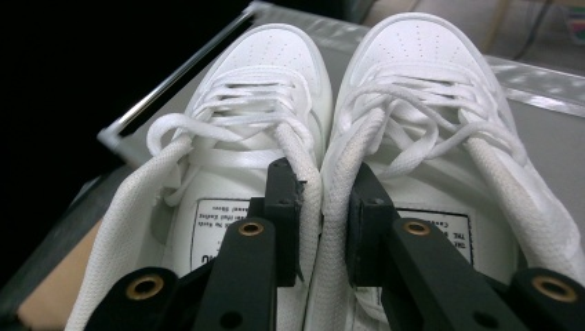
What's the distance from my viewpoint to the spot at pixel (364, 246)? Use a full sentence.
The camera sees the spot at pixel (364, 246) at a depth of 7.7 cm.
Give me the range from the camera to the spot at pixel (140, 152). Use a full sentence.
The camera's distance to the spot at pixel (140, 152) comes out to 31.0 cm.
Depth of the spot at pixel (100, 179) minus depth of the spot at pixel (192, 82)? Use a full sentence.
Depth-wise, the spot at pixel (100, 179) exceeds the spot at pixel (192, 82) by 101.2 cm.
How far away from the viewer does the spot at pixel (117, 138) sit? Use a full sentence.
Relative to the camera, the spot at pixel (117, 138) sits at a depth of 32.6 cm.
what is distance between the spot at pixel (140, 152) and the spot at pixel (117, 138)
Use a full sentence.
distance from the spot at pixel (140, 152) to the spot at pixel (117, 138) is roughly 4.0 cm
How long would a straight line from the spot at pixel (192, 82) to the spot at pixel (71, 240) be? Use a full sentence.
Between the spot at pixel (192, 82) and the spot at pixel (71, 240), the distance is 126.6 cm.
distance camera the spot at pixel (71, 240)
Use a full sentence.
The distance between the lens and the spot at pixel (71, 240) is 124.8 cm.
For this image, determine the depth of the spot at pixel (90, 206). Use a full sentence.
Looking through the camera, the spot at pixel (90, 206) is about 132.0 cm away.
